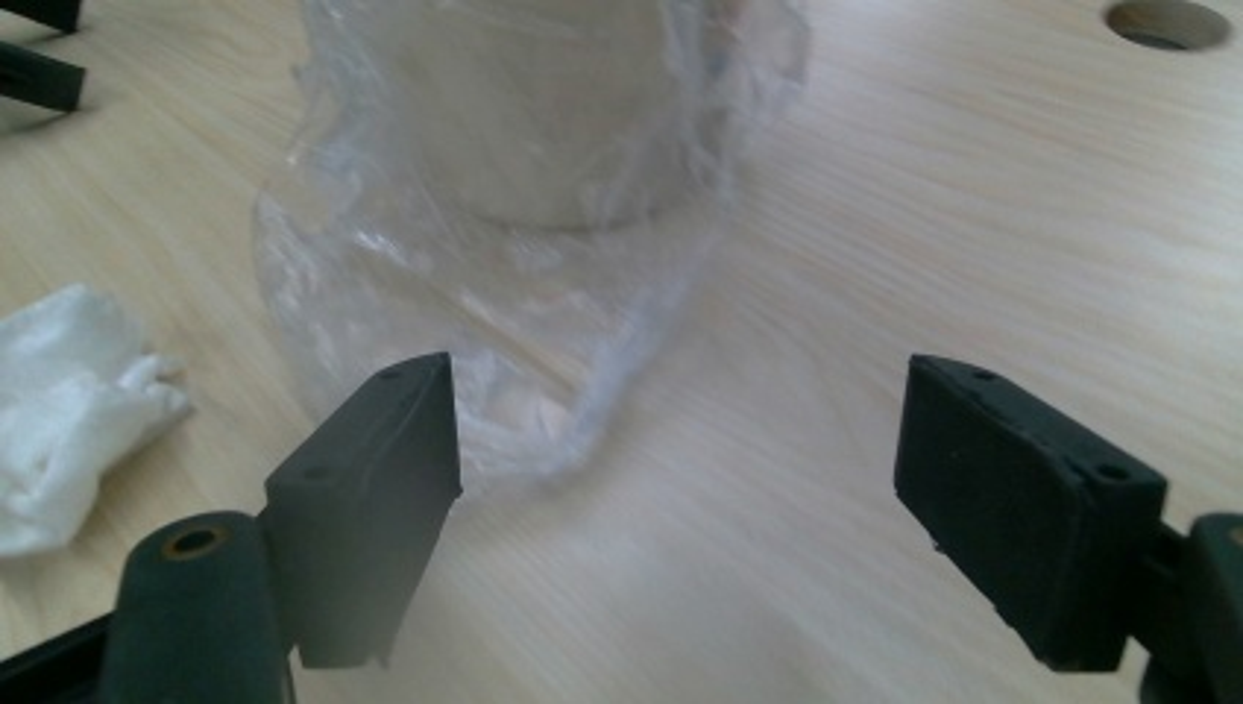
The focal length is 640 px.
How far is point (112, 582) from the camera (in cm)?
16.9
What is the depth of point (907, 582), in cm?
15.6
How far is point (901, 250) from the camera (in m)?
0.22
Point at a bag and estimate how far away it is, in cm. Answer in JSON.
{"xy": [514, 294], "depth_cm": 21.8}
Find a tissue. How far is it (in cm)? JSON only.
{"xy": [68, 397], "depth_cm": 17.4}
